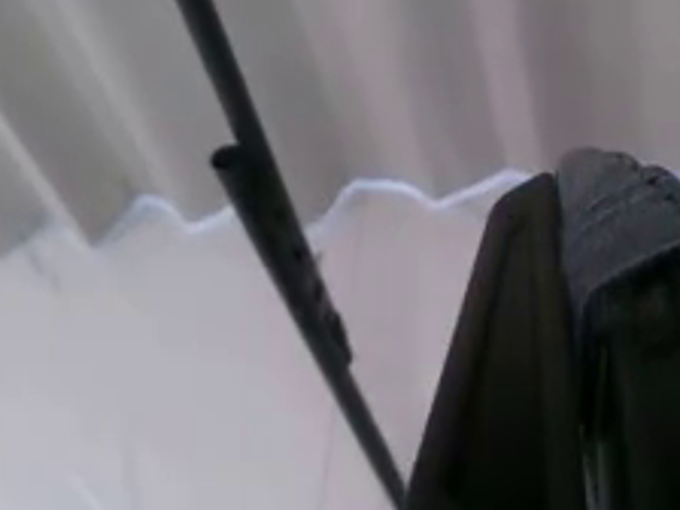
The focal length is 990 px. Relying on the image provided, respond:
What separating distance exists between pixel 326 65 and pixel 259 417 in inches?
20.05

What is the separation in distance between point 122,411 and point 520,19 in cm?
77.9

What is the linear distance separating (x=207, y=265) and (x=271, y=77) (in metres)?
0.327

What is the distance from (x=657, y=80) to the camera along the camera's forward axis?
1346mm

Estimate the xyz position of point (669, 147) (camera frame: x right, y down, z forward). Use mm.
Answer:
(502, -162, 1435)

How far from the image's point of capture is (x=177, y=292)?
1561 millimetres

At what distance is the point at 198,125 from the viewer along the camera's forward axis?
151.7cm

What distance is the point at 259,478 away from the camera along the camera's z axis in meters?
1.334

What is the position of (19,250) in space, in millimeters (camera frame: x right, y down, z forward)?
(-511, -6, 1688)

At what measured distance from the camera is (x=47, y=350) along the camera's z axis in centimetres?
154.7

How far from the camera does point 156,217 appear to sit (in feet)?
5.461

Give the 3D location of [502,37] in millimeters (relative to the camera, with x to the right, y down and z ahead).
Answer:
(225, -295, 1320)

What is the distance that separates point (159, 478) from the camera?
1.367 meters

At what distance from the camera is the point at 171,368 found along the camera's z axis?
1.475 meters

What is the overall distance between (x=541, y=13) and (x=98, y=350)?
31.98 inches

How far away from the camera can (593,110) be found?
142.3cm

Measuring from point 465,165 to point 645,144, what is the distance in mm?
279

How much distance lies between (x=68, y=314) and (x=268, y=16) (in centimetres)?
57.0
